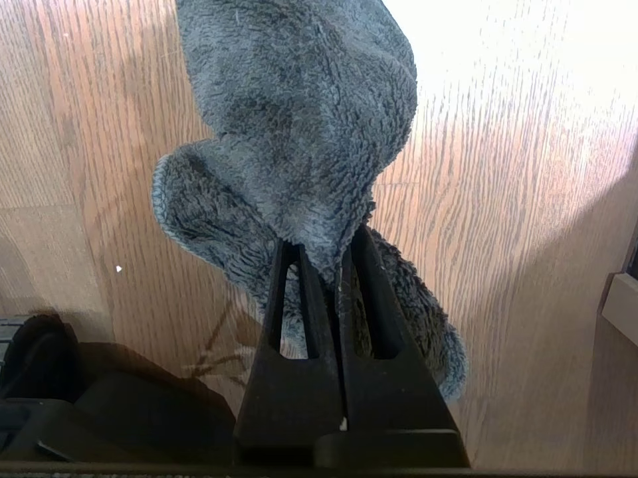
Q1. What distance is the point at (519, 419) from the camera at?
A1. 62.3 cm

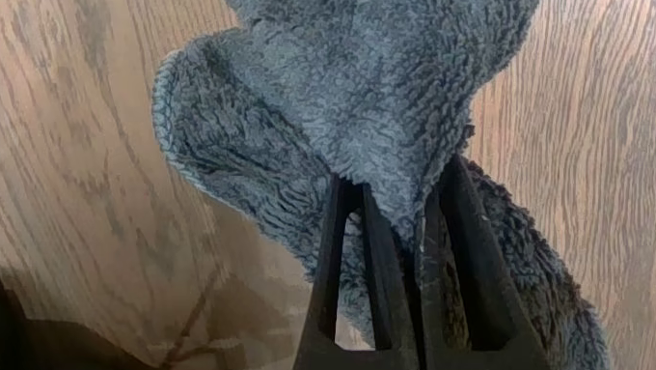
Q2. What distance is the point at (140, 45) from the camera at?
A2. 44.5 cm

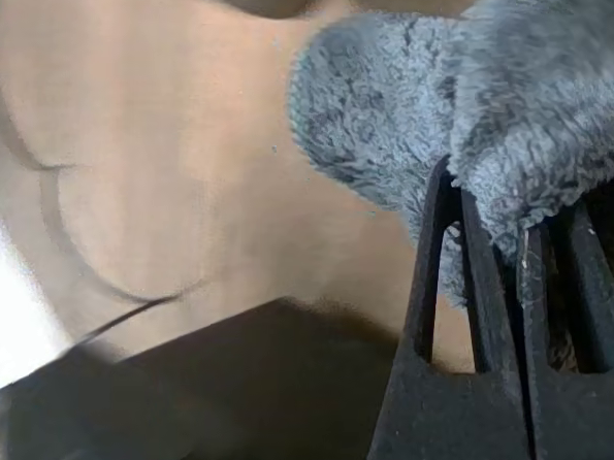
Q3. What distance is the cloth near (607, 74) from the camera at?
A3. 10.6 cm

